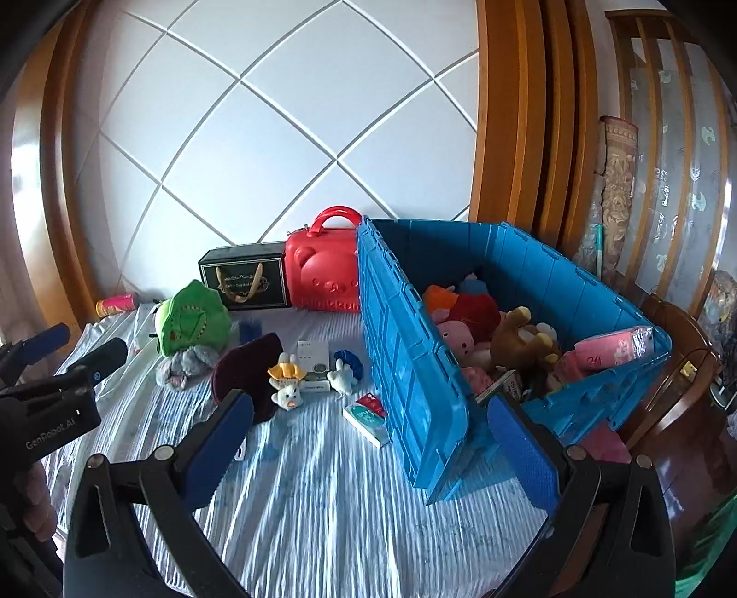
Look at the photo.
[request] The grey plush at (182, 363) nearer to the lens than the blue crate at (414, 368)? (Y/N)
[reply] N
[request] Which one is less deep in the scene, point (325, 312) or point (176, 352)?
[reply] point (176, 352)
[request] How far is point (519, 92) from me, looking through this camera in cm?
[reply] 59.2 centimeters
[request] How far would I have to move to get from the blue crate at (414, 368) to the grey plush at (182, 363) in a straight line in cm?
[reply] 57.7 centimeters
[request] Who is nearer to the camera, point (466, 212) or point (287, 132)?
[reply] point (287, 132)
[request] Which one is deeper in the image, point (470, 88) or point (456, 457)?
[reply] point (470, 88)
